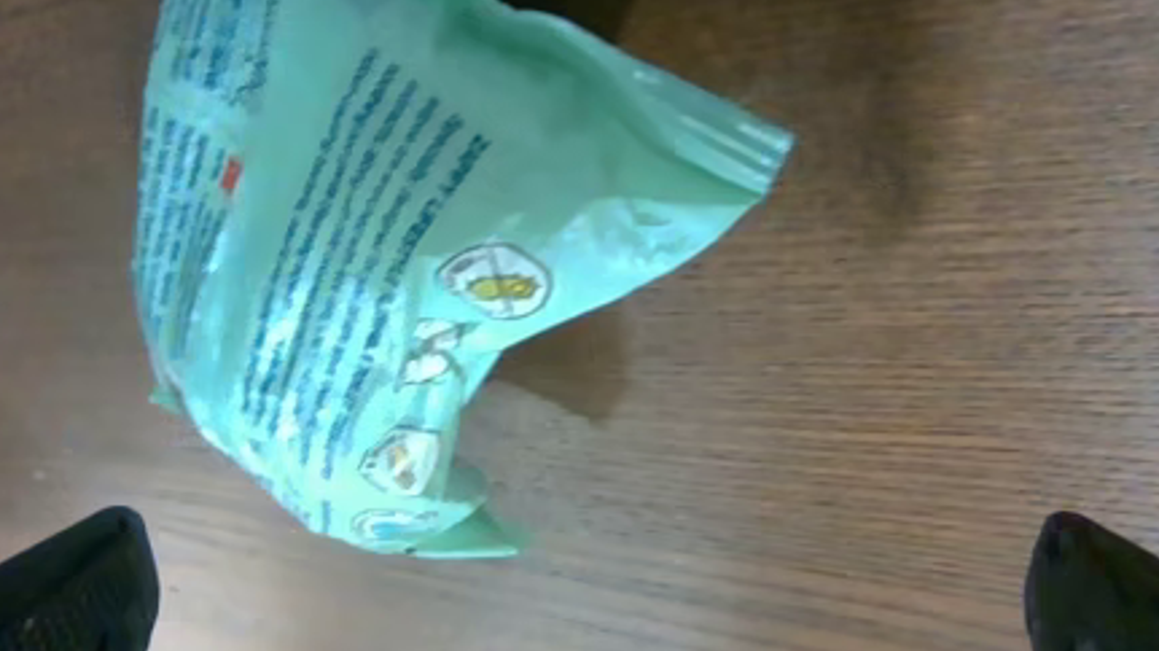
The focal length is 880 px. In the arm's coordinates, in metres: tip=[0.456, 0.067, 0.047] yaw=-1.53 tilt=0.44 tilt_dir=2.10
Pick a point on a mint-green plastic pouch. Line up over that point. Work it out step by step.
Mint-green plastic pouch: at (431, 173)
Spot straight below the gripper: (714, 281)
Error right in the picture ≈ -0.024 m
Error up in the picture ≈ 0.036 m
Picture right, in the arm's axes = (cos(yaw), sin(yaw)) = (cos(-1.53), sin(-1.53)) = (0.041, -0.999)
Picture up, in the arm's axes = (-sin(yaw), cos(yaw)) = (0.999, 0.041)
Move = error right × picture right + error up × picture up = -0.024 × (0.041, -0.999) + 0.036 × (0.999, 0.041) = (0.035, 0.025) m
New position = tip + move = (0.456, 0.067) + (0.035, 0.025) = (0.491, 0.092) m
Length of the move = √(0.035² + 0.025²) = 0.043 m
Lined up before moving (within 0.02 m)? 0.043 ≥ 0.02, so no
